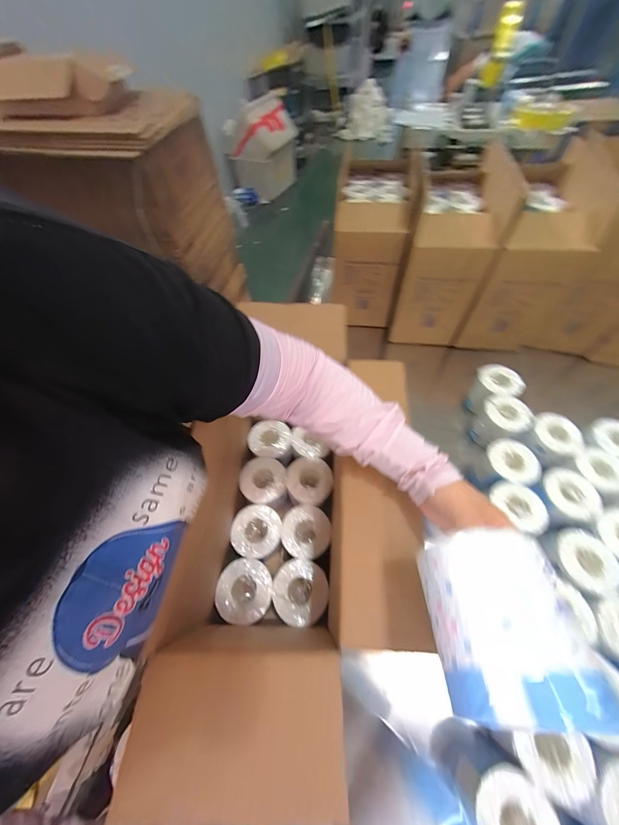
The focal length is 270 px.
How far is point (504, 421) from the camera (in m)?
0.64
